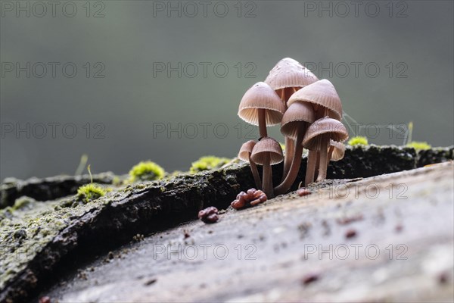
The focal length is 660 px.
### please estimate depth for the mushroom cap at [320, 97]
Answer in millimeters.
It's 277 millimeters away.

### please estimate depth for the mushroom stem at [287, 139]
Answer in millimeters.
Estimated at 308 millimeters.

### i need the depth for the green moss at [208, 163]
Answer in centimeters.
Roughly 37.1 centimeters from the viewpoint.

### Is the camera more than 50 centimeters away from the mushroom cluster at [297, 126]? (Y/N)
N

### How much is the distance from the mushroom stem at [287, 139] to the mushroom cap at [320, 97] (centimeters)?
Roughly 3.8 centimeters in a straight line.

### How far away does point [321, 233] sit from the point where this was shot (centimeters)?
It's 21.8 centimeters away.

